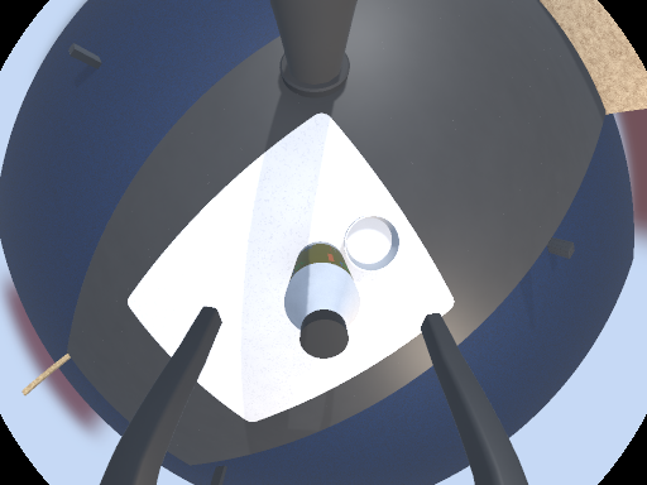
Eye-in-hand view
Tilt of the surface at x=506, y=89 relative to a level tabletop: 0 deg
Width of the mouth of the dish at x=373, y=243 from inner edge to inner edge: 7 cm
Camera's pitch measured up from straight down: 11 deg
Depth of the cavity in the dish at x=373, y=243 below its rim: 2 cm
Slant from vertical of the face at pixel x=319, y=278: 29 deg
